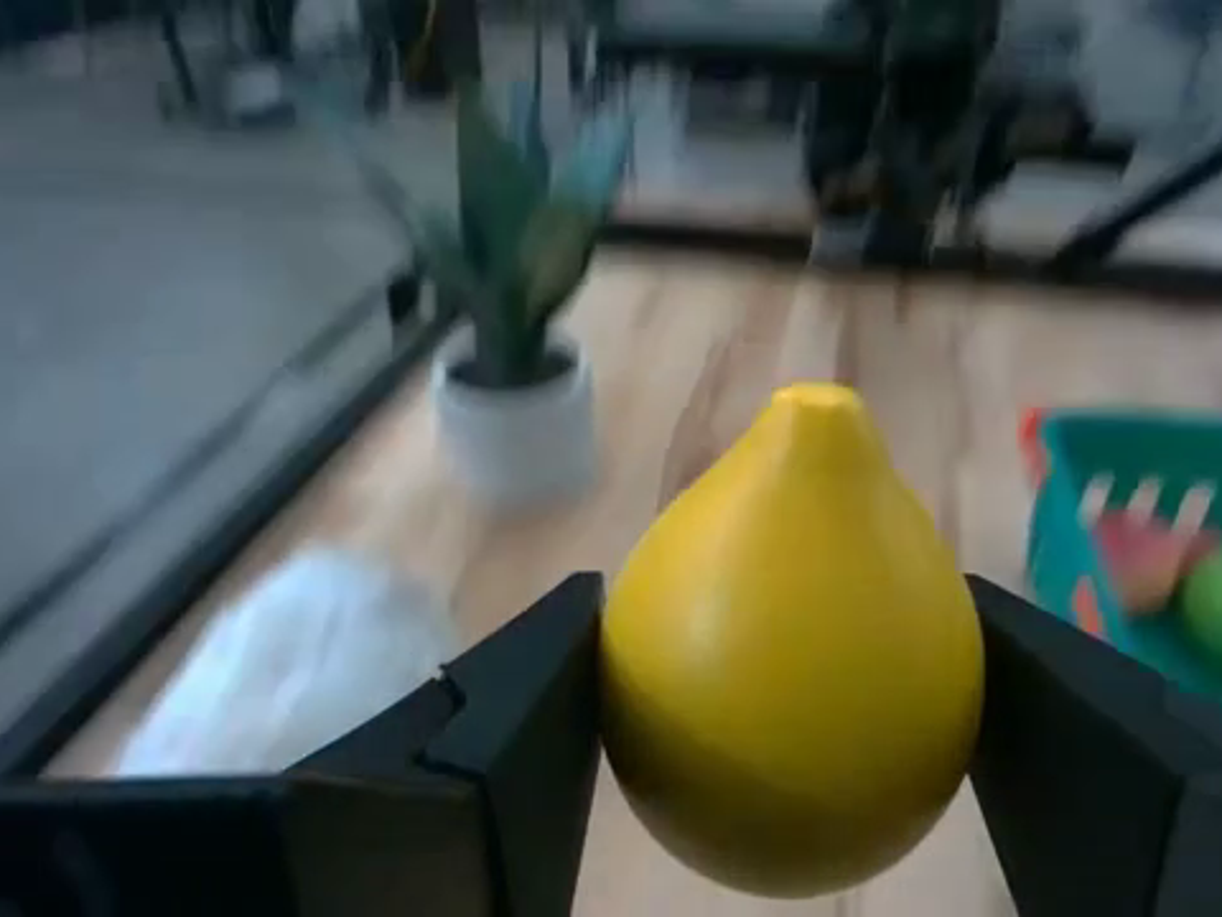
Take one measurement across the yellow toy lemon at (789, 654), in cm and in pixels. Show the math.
Real size ~ 4.4 cm
Edge pixels: (611, 763), (953, 556)
Size in the image = sqrt((953 - 611)**2 + (763 - 556)**2) = 400 px
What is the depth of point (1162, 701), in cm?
7.0
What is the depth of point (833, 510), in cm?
8.4
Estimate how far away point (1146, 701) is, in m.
0.070
